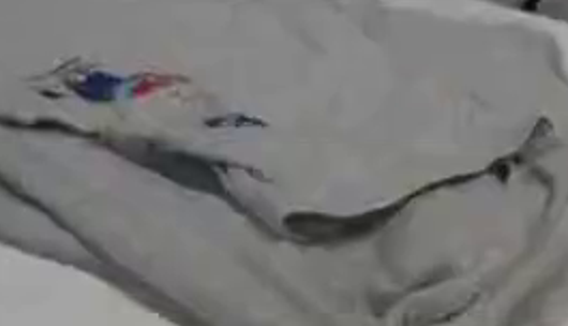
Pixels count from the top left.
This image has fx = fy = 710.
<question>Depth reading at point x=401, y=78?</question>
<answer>The range from the camera to point x=401, y=78 is 18.0 inches.</answer>
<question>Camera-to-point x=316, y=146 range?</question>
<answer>The depth at point x=316, y=146 is 14.4 inches.</answer>
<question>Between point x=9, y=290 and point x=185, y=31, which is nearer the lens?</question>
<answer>Between point x=185, y=31 and point x=9, y=290, the one closer to the camera is point x=9, y=290.</answer>
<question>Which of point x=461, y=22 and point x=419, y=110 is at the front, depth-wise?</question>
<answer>Between point x=461, y=22 and point x=419, y=110, the one closer to the camera is point x=419, y=110.</answer>
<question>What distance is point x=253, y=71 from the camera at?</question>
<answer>As far as I can tell, point x=253, y=71 is 17.5 inches from the camera.</answer>
